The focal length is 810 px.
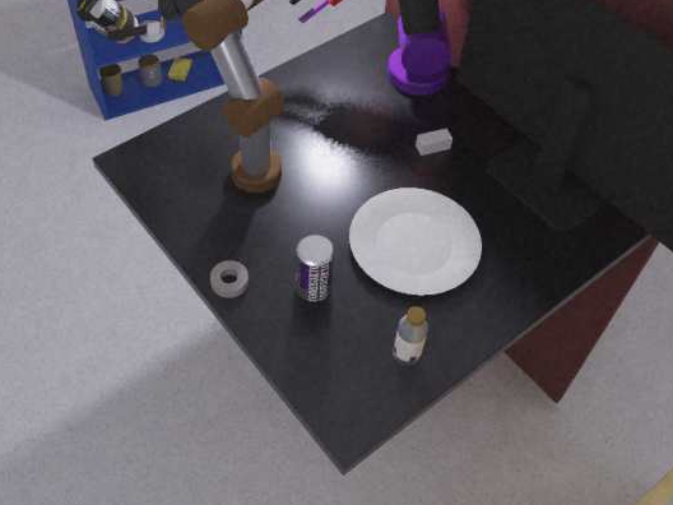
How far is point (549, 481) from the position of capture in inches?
84.46

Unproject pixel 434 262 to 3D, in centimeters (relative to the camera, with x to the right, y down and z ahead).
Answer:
(18.4, 1.8, 152.9)

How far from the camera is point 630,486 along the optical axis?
2150 millimetres

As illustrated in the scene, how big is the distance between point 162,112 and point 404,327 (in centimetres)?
178.9

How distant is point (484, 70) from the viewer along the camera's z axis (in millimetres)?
1635

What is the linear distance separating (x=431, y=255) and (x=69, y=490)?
1.169 meters

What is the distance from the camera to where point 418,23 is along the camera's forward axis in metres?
1.661

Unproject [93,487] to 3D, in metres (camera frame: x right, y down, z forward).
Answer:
(-0.619, 0.598, 2.067)

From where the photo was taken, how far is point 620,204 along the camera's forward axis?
1.529 m

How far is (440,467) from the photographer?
84.64 inches

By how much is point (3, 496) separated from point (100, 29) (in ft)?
3.963

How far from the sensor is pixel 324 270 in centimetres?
139.1

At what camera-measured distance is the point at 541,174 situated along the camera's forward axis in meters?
1.621

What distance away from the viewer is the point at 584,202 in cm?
162.5

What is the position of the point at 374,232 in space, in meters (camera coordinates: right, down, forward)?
(0.073, -0.038, 1.558)

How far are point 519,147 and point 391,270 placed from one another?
1.405 ft
